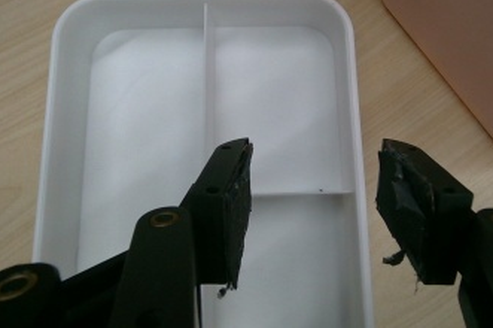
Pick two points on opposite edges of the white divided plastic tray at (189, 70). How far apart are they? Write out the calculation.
Actual size ≈ 15.9 cm
Edges: (42, 159), (361, 159)
Size in pixels = 361 - 42 = 319 px
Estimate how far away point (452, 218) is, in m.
0.072
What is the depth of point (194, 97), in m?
0.194
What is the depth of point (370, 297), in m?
0.153
